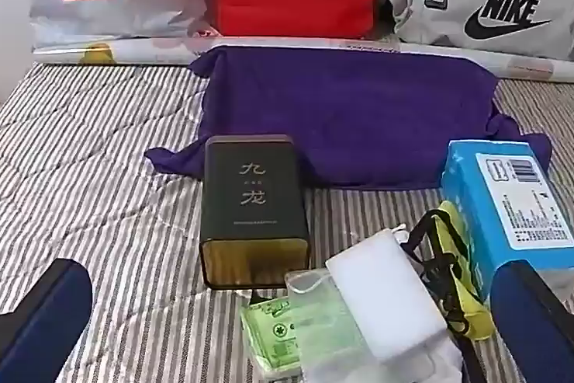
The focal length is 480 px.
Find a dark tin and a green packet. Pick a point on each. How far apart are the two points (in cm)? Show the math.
Dark tin: pixel (254, 210), depth ≈ 34.9 cm
Green packet: pixel (285, 335), depth ≈ 30.4 cm
Gap in the image plane ≈ 8.4 cm
Depth gap = 34.9 - 30.4 = 4.5 cm
Straight-line distance = sqrt(gap in the image plane^2 + depth gap^2) = sqrt(8.4^2 + 4.5^2) = 9.5 cm
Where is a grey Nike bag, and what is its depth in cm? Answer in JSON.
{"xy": [495, 0], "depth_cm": 62.9}
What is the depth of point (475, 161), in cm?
41.2
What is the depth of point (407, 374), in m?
0.289
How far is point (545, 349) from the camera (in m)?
0.079
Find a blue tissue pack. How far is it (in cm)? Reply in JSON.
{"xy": [514, 210], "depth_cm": 36.2}
